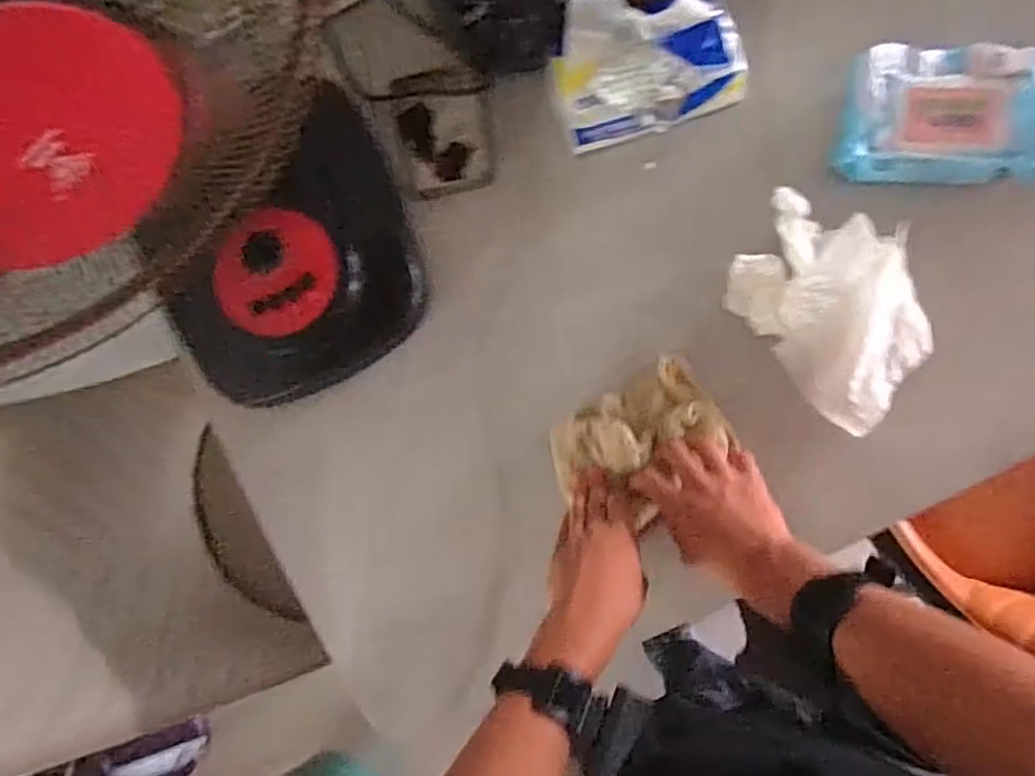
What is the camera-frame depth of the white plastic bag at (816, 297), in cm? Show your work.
Opposite edges: (736, 255), (921, 367)
Actual span across the view ~ 18.9 cm
Span in pixels = sqrt((921 - 736)**2 + (367 - 255)**2) = 216 px
Focal length ~ 680 px
Distance from the camera = focal length * actual span / span in pixels = 680 * 18.9 / 216 = 59.5 cm
